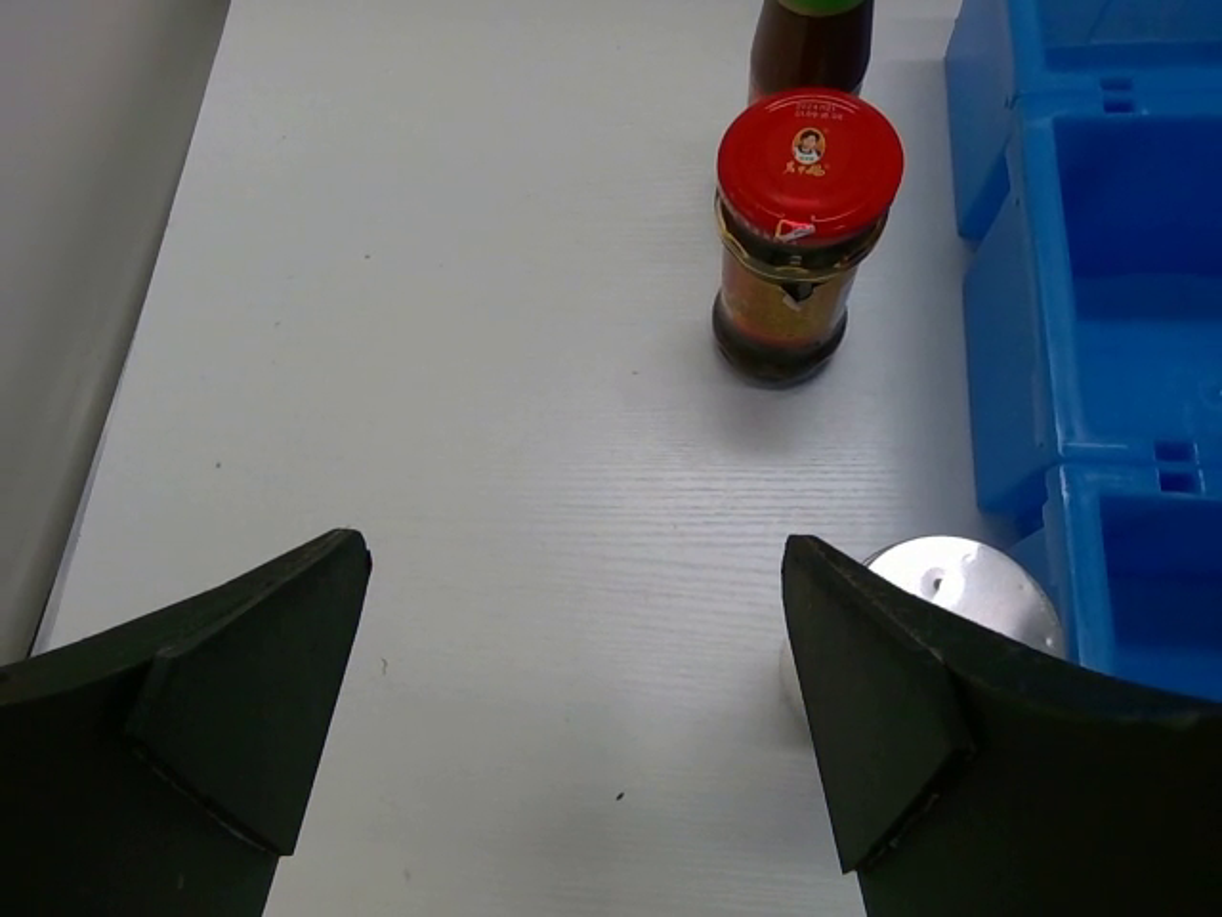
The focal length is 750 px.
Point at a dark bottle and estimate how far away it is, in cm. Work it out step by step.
Pixel: (812, 42)
Opposite edges: (753, 50), (869, 50)
Span in pixels = 869 - 753 = 116 px
Actual span ~ 5.0 cm
Distance from the camera = focal length * actual span / span in pixels = 750 * 5.0 / 116 = 32.3 cm
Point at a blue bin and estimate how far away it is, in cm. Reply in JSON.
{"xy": [1121, 549], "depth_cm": 29.4}
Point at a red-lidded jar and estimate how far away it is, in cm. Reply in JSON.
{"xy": [812, 157], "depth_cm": 26.6}
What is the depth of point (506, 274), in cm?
42.7
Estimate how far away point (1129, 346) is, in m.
0.366
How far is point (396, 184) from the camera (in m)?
0.459
